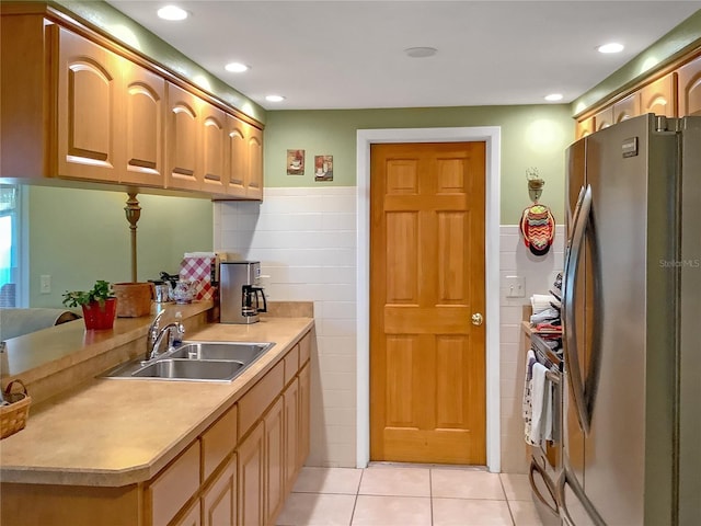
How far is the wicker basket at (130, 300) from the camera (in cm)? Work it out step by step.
Opposite edges: (113, 292), (152, 292)
Actual size ≈ 18.6 cm
Size in the image = 152 − 113 = 39 px
Focal length ≈ 620 px
Depth = focal length × actual size / size in the image = 620 × 18.6 / 39 = 295.7 cm
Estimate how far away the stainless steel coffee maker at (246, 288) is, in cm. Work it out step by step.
Opposite edges: (244, 260), (244, 323)
Actual size ≈ 37.2 cm
Size in the image = 323 − 260 = 63 px
Depth = focal length × actual size / size in the image = 620 × 37.2 / 63 = 366.1 cm
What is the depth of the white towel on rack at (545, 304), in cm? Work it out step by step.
Opposite edges: (530, 303), (560, 303)
Actual size ≈ 17.2 cm
Size in the image = 560 − 530 = 30 px
Depth = focal length × actual size / size in the image = 620 × 17.2 / 30 = 355.5 cm
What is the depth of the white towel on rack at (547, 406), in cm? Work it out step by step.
Opposite edges: (549, 379), (547, 440)
Actual size ≈ 27.9 cm
Size in the image = √((549 − 547)² + (440 − 379)²) = 61 px
Depth = focal length × actual size / size in the image = 620 × 27.9 / 61 = 283.6 cm
